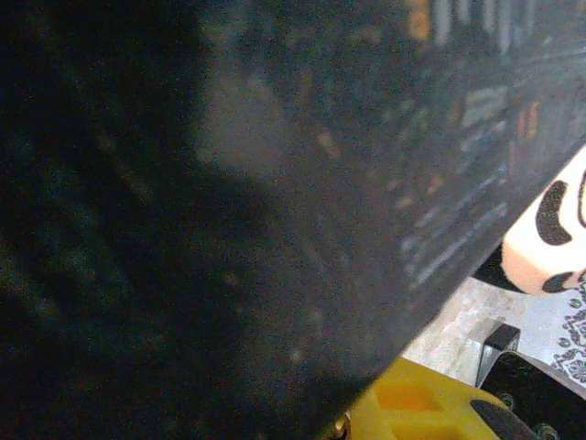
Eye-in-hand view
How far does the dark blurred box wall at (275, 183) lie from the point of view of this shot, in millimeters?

43 millimeters

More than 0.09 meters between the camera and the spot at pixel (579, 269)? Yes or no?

Yes

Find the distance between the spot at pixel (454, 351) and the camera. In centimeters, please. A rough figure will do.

32 centimeters

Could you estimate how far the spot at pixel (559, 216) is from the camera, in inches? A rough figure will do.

6 inches

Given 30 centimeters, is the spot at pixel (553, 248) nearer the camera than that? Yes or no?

Yes

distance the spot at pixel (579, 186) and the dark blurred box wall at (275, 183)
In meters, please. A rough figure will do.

0.15 meters

